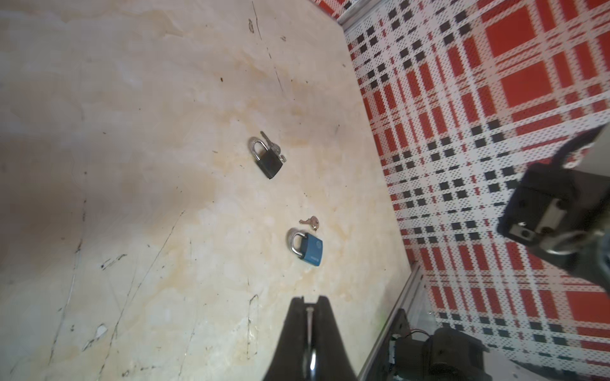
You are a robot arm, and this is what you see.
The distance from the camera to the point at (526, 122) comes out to 18.9 inches.
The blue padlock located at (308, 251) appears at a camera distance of 12.1 inches.
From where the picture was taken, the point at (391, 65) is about 24.7 inches away.
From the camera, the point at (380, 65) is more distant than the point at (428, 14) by 3.6 inches.
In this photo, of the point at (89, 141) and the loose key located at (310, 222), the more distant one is the loose key located at (310, 222).
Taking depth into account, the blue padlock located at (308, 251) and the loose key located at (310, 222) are 1.9 inches apart.
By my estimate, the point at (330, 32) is 22.1 inches from the camera.
